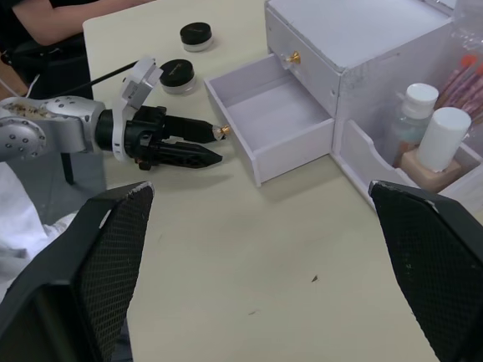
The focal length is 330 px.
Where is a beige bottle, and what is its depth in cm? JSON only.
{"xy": [429, 164], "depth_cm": 24.6}
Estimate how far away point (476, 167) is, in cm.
23.0
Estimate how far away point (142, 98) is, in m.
0.329
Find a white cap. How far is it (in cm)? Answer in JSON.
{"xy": [449, 122], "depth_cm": 22.0}
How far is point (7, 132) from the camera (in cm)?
32.0
